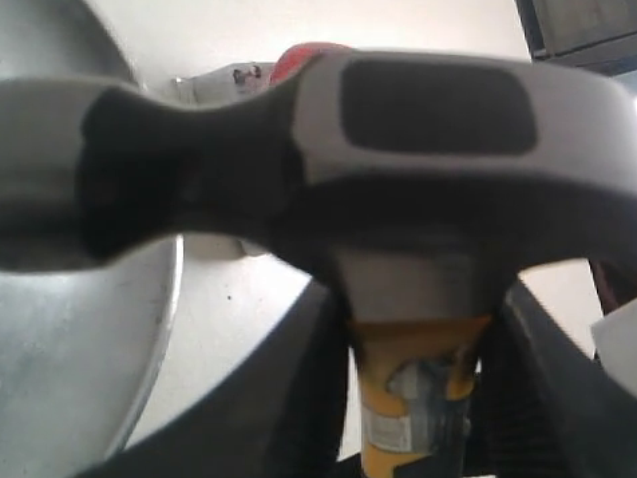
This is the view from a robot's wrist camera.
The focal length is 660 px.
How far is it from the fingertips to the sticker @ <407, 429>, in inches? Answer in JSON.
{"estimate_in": 0.7}

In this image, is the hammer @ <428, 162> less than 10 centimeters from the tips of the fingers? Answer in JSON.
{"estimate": true}

